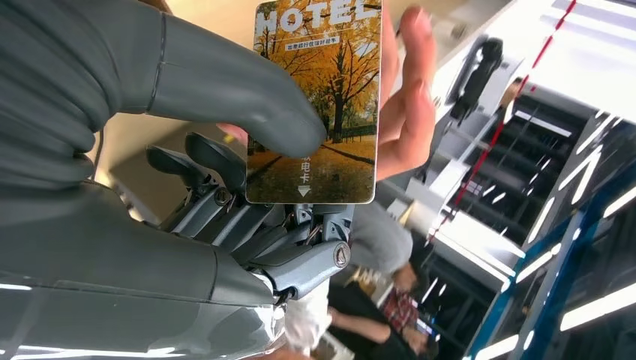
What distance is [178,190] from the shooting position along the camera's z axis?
496 mm
